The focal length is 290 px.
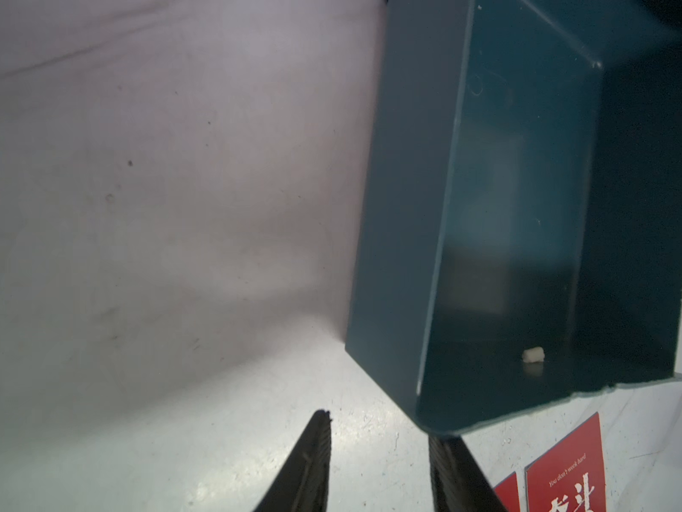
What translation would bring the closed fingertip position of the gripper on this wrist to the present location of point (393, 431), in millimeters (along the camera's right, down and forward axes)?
(17, 33, 49)

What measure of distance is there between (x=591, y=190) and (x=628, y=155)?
0.028m

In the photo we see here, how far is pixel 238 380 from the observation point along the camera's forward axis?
0.381 feet

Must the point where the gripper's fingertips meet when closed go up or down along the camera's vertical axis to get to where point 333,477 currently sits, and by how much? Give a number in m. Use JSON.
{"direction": "down", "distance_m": 0.045}

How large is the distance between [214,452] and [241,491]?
20mm

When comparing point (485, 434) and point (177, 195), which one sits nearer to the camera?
point (177, 195)

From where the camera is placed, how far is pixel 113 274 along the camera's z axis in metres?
0.101

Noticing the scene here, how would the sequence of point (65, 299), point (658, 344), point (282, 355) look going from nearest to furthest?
1. point (65, 299)
2. point (282, 355)
3. point (658, 344)

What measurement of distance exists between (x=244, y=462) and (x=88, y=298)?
7.8cm

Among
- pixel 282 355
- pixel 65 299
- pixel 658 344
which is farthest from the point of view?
pixel 658 344

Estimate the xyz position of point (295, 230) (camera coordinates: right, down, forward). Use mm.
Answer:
(-18, -10, 122)

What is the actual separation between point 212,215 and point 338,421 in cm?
9.9

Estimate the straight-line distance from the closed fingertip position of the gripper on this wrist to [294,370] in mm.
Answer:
41

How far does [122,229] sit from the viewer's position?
0.101 m

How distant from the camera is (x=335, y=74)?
0.407ft

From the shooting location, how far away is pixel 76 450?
99 millimetres

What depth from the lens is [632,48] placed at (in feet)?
0.546

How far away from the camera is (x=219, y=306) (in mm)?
112

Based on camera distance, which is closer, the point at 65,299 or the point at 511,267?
the point at 65,299

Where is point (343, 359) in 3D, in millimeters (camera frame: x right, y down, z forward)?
(2, 44, 132)

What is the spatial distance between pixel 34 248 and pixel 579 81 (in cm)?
28.8

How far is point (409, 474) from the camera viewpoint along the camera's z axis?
0.149 m

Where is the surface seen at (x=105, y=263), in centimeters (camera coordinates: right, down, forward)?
(-7.4, 0.2, 10.0)

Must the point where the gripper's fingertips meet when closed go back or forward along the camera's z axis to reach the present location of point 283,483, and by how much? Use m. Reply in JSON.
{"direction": "back", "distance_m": 0.028}

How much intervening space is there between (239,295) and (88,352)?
1.81 inches

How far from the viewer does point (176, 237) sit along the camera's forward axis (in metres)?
0.107

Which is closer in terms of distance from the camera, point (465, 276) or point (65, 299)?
point (65, 299)
